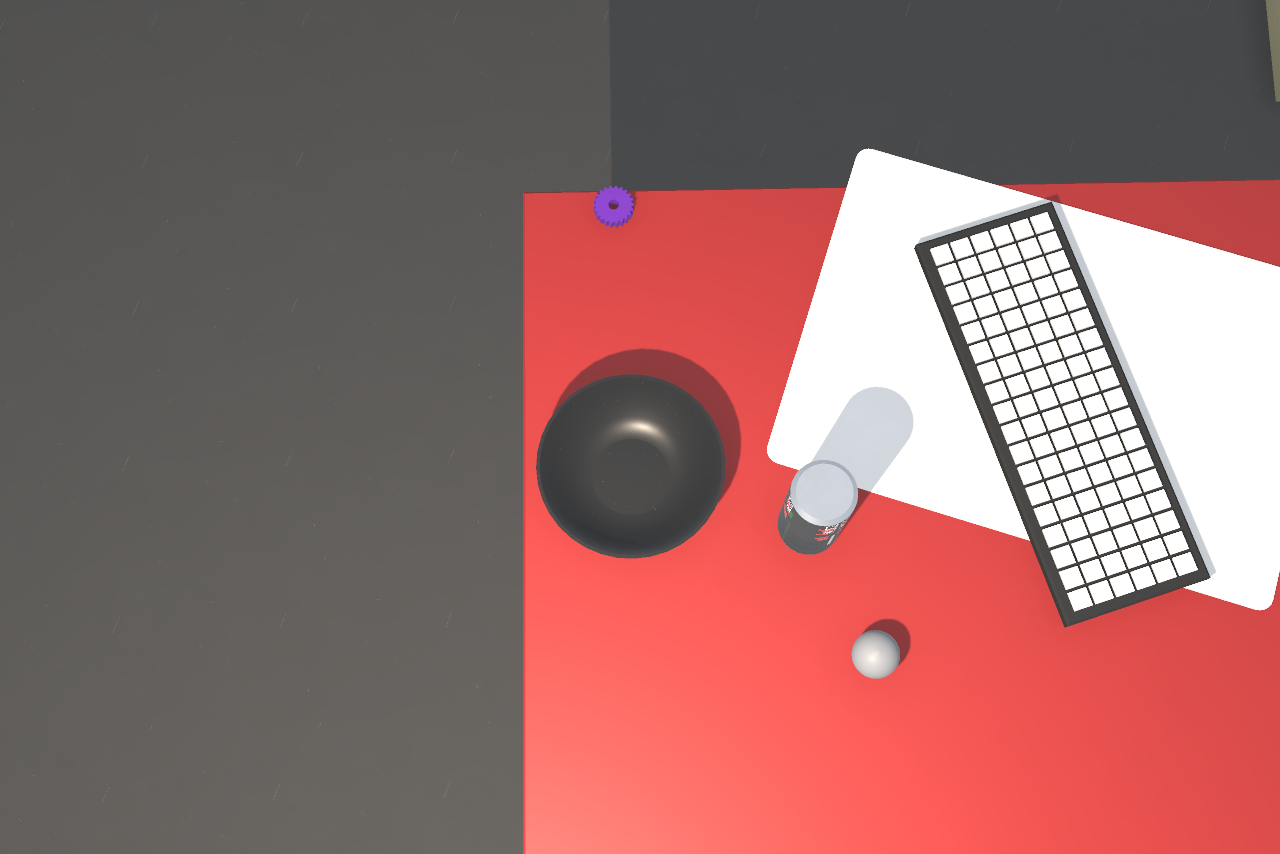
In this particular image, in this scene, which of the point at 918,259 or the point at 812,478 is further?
the point at 918,259

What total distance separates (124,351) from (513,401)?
498mm

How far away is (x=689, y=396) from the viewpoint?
4.567 ft

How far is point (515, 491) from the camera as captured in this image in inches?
80.11

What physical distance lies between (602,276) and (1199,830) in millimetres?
687

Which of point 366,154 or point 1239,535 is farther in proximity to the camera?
point 366,154

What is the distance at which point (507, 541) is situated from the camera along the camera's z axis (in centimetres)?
201.9

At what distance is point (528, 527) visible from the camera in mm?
1411

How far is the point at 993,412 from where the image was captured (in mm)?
1421

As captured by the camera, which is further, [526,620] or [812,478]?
[526,620]

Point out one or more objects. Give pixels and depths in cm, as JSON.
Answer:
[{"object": "bowl", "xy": [630, 466], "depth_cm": 142.1}, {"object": "keyboard", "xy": [1060, 415], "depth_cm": 141.7}]

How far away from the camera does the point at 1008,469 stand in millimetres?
1408

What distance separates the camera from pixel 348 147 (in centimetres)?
215.1

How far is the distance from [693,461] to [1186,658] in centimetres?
44.6

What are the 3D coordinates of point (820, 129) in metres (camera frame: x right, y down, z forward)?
(0.237, -0.390, 2.157)

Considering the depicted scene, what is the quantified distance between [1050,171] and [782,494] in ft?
3.02

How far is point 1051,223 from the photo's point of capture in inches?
57.55

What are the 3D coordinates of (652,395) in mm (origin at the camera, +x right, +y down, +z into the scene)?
(11, -27, 1409)
